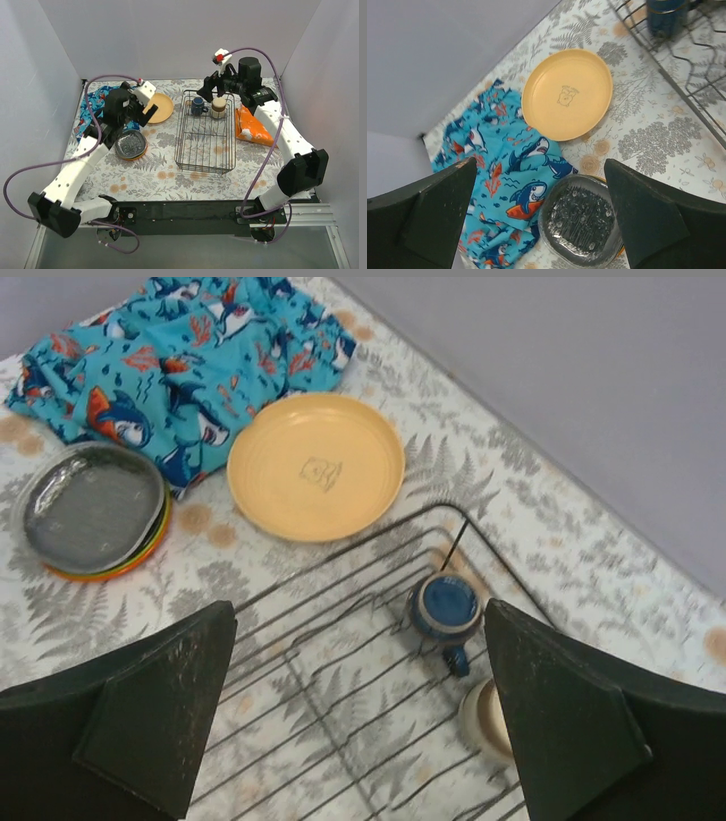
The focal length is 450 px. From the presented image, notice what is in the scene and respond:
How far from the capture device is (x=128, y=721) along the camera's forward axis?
83mm

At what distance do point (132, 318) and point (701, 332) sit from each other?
638 mm

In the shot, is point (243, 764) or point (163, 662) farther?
point (243, 764)

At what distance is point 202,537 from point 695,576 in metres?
0.543

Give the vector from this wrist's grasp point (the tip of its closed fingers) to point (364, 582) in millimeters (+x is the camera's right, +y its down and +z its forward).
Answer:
(3, 11, 325)

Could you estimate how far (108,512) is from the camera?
1.568 ft

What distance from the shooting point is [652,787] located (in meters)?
0.064

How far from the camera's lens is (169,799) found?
10.0cm

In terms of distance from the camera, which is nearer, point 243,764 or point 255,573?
point 243,764

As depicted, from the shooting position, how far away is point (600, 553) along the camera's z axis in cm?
48.9

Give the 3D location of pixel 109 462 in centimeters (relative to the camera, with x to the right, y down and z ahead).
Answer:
(-28.1, -10.0, 49.0)

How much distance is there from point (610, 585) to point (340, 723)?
1.041 feet

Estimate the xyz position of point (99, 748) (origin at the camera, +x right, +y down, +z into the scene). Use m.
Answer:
(-0.044, 0.033, 0.074)

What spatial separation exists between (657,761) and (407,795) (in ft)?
1.253

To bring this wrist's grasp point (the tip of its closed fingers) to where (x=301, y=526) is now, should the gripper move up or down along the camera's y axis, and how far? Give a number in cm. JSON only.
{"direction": "up", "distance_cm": 4.9}

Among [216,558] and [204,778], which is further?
[216,558]

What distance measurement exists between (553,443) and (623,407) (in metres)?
0.104

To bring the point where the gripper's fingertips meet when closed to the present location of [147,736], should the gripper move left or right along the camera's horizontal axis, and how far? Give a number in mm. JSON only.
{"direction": "left", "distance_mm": 43}

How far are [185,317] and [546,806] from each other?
64.7 centimetres

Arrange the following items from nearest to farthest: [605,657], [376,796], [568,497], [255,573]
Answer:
[605,657] → [376,796] → [255,573] → [568,497]

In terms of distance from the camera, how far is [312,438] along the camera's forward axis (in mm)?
538

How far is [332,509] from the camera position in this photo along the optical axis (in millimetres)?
502

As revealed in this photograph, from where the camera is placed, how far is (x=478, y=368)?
22.04 inches

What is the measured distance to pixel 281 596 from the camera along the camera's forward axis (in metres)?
0.468

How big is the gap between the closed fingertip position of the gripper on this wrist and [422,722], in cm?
31.0

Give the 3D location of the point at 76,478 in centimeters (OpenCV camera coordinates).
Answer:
(-31.6, -8.4, 48.6)

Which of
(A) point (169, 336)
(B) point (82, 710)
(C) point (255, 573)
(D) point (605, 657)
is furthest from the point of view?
(A) point (169, 336)
